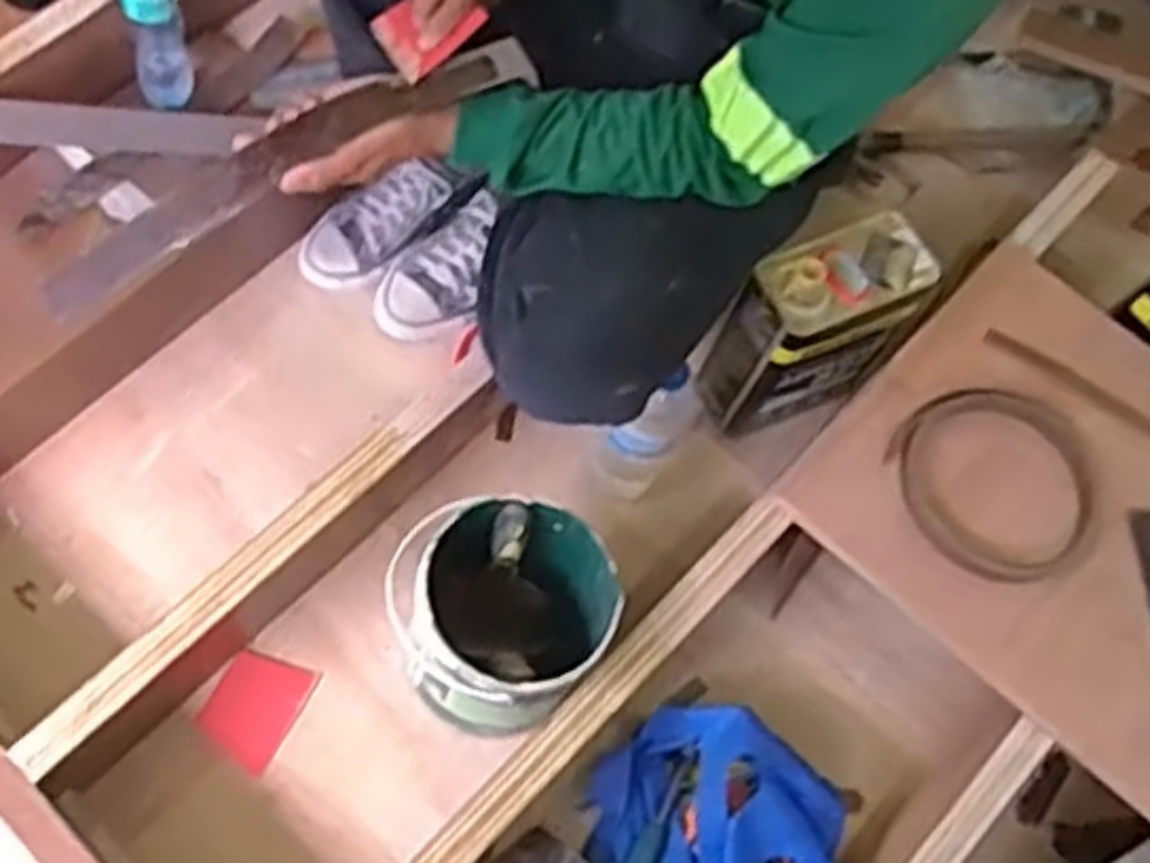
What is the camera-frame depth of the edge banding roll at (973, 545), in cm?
116.0
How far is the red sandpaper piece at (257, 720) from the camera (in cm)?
120.7
